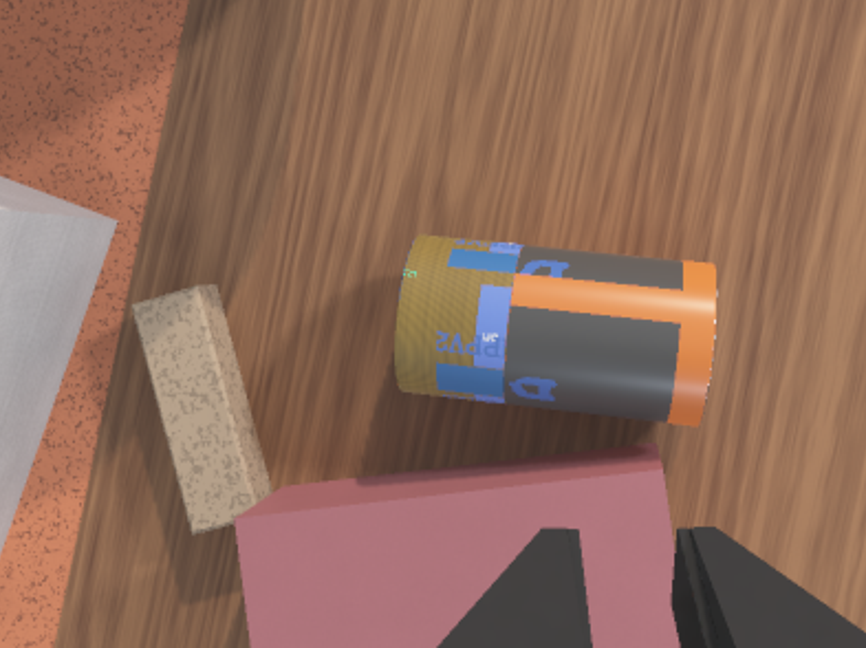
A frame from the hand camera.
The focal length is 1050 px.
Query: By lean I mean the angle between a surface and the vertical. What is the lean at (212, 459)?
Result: about 90°
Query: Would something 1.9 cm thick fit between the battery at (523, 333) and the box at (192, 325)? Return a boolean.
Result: true
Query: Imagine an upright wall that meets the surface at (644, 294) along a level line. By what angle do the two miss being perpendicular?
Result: about 35°
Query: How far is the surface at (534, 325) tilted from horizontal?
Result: about 4°
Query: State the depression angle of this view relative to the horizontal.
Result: about 80°
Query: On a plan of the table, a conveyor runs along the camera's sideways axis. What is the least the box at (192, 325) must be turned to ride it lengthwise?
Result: about 74°
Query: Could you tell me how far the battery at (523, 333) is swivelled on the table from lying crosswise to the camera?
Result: about 6°
